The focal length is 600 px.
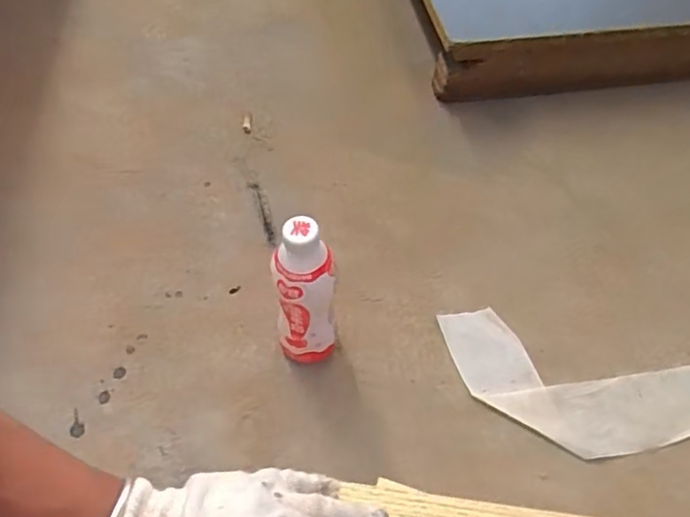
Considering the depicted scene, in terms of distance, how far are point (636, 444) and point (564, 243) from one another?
0.251m

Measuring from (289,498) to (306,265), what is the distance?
195 millimetres

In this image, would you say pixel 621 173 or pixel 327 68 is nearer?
pixel 621 173

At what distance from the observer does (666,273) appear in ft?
2.414

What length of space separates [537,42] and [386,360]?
1.658 feet

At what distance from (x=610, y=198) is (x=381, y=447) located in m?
0.461

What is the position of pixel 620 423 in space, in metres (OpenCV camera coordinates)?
(0.292, 0.175, 0.634)

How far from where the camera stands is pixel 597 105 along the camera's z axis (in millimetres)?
911

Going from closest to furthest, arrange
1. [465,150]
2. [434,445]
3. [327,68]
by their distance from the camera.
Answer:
[434,445], [465,150], [327,68]

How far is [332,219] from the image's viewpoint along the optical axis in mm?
787

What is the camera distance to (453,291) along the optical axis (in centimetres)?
71.9

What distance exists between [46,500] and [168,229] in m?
0.460

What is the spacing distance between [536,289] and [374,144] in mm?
309

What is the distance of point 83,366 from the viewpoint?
25.66 inches

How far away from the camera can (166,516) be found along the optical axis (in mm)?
377

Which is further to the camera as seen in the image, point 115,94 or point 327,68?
point 327,68

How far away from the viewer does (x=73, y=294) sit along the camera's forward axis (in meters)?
0.707

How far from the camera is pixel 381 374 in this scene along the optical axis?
25.63 inches

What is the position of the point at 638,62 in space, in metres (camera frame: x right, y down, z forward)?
(0.439, -0.294, 0.895)

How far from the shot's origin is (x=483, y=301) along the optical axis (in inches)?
28.06

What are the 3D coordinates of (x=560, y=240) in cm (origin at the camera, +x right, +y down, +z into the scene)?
(27.2, -2.3, 75.8)

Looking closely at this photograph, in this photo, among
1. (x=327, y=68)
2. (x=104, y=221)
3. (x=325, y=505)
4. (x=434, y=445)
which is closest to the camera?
(x=325, y=505)

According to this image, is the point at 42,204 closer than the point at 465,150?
Yes
